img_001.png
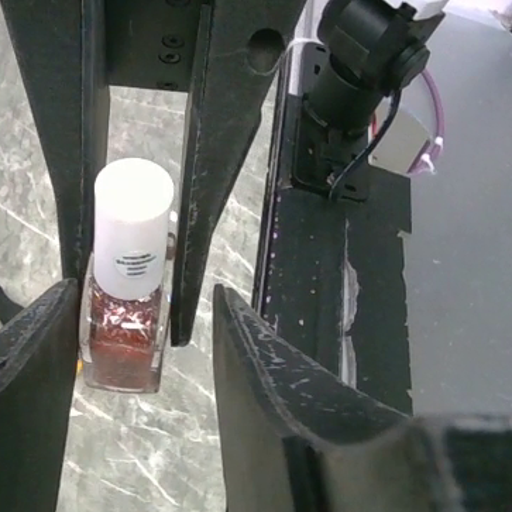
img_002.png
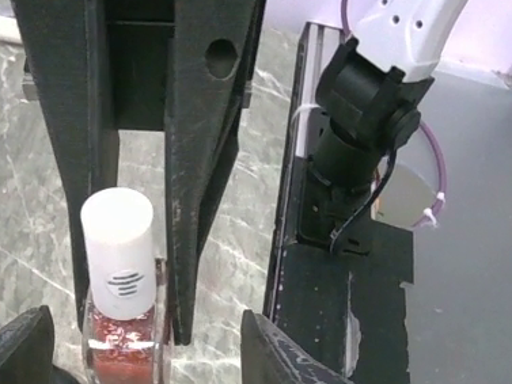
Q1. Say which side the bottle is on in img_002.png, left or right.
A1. left

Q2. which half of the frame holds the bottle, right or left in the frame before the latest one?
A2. left

